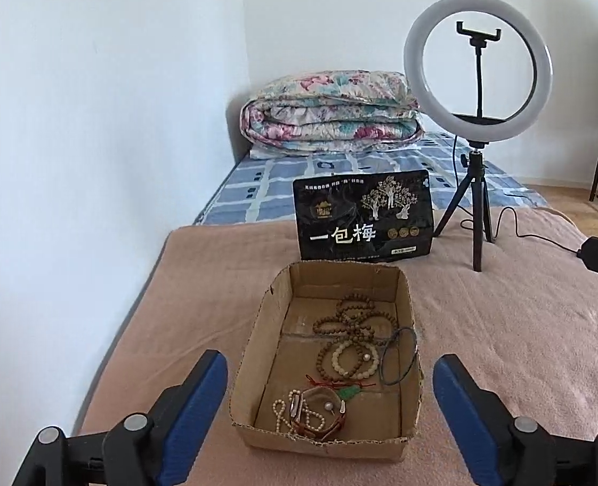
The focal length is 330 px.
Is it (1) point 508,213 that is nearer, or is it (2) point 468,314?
(2) point 468,314

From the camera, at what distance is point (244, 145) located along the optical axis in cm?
141.0

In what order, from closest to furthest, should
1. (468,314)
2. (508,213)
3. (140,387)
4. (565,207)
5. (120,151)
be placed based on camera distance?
(140,387), (468,314), (120,151), (508,213), (565,207)

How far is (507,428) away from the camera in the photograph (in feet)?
0.21

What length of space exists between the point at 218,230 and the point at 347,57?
1273 mm

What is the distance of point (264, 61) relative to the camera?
1.50 m

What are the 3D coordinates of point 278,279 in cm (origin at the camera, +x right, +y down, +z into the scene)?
(-2.8, 4.8, 43.9)

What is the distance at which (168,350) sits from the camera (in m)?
0.41

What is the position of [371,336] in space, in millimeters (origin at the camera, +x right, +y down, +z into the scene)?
(87, 113, 382)

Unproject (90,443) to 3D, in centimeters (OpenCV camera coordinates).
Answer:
(-6.2, 5.5, 6.7)

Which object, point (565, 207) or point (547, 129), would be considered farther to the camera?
point (547, 129)

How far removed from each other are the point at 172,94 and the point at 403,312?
0.70 metres

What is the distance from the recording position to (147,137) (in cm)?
59.7

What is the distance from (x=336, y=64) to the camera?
1498 millimetres

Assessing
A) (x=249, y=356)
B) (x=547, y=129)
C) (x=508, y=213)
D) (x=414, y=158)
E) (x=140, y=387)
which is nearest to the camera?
(x=249, y=356)

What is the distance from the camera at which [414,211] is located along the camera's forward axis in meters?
0.53

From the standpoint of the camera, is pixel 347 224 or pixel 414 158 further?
pixel 414 158

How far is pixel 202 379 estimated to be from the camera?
99mm

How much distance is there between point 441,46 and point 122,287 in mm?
1774

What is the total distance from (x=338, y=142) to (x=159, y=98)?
757 millimetres

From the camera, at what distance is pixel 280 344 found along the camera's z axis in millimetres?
408

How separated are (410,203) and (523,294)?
0.807 ft

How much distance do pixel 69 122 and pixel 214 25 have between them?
2.805 ft
